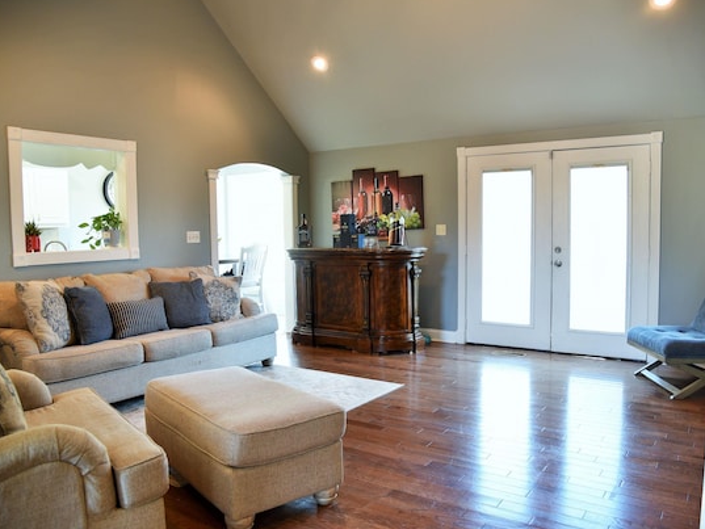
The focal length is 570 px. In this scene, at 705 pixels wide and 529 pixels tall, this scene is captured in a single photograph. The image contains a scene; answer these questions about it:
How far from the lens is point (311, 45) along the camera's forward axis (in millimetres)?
5575

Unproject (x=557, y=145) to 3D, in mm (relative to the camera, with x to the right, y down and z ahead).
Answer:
(1969, -1147, 5419)

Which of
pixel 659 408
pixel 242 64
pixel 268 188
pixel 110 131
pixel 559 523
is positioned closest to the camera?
pixel 559 523

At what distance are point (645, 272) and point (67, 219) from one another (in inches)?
245

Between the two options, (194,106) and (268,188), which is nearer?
(194,106)

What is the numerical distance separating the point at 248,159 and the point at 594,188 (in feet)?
11.6

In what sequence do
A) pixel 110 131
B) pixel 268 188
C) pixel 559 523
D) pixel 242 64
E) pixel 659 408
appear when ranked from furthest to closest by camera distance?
pixel 268 188
pixel 242 64
pixel 110 131
pixel 659 408
pixel 559 523

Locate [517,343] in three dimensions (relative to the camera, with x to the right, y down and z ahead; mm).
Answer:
(1693, 805, 5783)

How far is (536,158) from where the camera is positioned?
555 cm

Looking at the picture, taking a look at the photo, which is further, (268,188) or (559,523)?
(268,188)

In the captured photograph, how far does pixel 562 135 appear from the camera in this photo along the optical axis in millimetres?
5440

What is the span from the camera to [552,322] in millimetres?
5567

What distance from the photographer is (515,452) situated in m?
3.18

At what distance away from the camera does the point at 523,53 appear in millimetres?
4838

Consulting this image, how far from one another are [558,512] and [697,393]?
7.76 feet

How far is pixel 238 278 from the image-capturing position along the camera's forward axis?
213 inches

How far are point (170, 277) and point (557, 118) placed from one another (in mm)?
3859

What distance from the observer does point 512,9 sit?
4.51 meters

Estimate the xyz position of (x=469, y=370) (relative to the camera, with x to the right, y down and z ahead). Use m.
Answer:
(1.02, 0.93, 4.96)

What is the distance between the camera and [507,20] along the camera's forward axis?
4.61 metres

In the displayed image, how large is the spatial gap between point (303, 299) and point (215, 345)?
164 centimetres

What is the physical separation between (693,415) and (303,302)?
3.79 metres

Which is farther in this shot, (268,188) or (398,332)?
(268,188)
